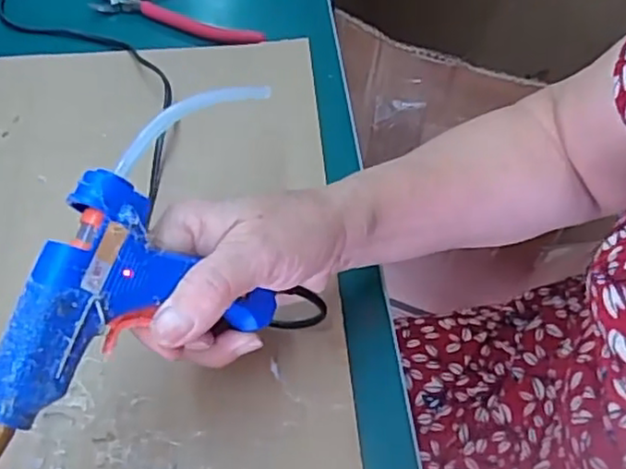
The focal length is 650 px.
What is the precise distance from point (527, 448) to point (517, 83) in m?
0.28

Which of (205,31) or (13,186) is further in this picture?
(205,31)

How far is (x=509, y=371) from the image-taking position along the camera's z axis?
48.8 cm

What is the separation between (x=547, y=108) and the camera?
0.41 meters

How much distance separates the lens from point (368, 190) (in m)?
0.33

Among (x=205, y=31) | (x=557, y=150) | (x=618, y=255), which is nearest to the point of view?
(x=618, y=255)

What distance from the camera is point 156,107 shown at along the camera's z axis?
461 mm

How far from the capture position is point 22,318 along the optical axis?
0.23 m

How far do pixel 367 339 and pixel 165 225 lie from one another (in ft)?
0.49

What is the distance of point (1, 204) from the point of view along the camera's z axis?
1.385 feet

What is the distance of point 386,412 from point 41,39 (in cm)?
40.9

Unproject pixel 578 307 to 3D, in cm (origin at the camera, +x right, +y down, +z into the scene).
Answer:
(18.4, 5.1, 47.7)

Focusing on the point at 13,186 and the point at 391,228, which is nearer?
the point at 391,228

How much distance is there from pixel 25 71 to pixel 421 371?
1.258 feet

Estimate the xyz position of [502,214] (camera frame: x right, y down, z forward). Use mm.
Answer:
(108, -12, 389)

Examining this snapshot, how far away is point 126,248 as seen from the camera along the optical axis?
0.839 feet

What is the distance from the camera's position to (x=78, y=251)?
0.24m

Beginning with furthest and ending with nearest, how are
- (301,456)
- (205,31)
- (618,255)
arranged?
(205,31)
(301,456)
(618,255)

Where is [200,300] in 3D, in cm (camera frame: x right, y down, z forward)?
(-4.6, 2.7, 26.1)

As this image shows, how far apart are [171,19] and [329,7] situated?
136mm

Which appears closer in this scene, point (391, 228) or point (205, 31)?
point (391, 228)

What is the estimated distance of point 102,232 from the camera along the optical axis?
9.79 inches

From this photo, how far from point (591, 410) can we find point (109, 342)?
0.878 feet
